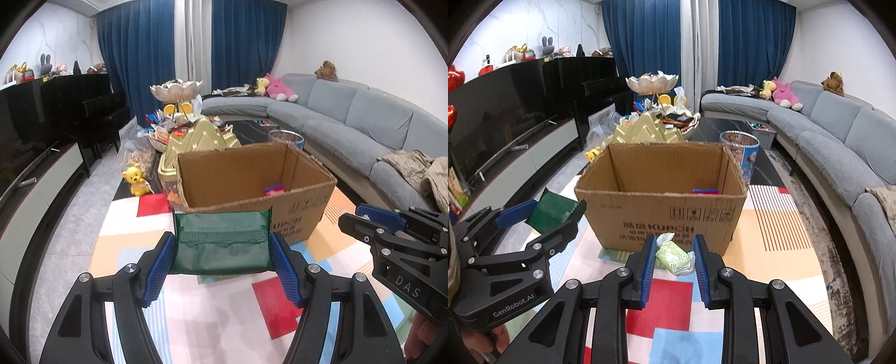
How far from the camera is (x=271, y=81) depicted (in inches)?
85.91

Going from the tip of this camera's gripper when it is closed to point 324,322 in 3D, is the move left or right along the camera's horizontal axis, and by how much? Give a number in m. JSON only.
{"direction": "right", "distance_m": 0.038}

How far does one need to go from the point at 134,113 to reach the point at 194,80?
102.5 centimetres

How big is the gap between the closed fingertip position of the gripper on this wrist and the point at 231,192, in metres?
0.243

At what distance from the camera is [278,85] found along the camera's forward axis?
2.049 meters

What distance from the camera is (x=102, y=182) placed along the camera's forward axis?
4.189 ft

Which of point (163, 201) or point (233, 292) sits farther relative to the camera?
point (163, 201)

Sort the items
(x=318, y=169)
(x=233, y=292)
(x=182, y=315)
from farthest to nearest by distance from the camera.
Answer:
(x=318, y=169)
(x=233, y=292)
(x=182, y=315)

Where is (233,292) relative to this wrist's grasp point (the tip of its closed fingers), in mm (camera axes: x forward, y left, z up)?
(113, -18, -130)

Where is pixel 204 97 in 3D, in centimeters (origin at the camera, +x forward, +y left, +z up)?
(204.6, 22.6, 123.1)

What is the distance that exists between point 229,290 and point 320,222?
0.262 m

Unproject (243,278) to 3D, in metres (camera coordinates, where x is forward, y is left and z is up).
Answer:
(0.264, -0.036, -0.149)

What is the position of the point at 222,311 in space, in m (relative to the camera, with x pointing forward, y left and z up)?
(0.217, -0.001, -0.185)

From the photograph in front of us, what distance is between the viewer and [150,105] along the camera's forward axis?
7.088 ft

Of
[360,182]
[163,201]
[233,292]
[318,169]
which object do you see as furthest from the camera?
[360,182]

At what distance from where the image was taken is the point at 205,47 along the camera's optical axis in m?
1.906

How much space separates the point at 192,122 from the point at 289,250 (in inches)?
23.53

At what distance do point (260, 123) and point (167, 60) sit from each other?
1.646 m

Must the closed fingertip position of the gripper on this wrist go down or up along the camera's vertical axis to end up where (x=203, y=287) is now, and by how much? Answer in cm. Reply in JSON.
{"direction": "down", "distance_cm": 12.5}

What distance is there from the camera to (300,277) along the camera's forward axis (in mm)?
69

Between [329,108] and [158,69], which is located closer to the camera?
[329,108]

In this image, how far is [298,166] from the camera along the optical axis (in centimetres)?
32.5

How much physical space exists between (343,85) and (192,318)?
223.9 cm

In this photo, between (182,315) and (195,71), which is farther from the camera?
(195,71)

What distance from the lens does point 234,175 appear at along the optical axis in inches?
13.68

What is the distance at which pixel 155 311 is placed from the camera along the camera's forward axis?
209mm

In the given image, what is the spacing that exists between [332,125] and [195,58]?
213.5 cm
